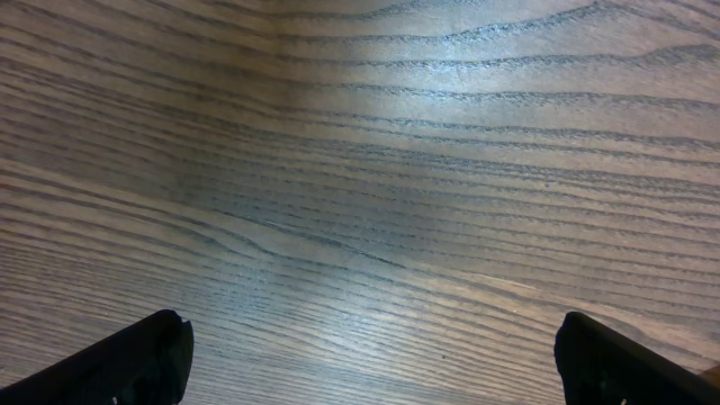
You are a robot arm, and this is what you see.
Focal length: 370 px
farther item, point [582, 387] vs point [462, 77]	Point [462, 77]
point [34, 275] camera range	16.8 cm
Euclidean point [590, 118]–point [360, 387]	17.3 cm
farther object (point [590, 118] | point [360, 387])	Point [360, 387]
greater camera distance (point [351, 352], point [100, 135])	Point [351, 352]
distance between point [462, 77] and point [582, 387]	11.0 cm
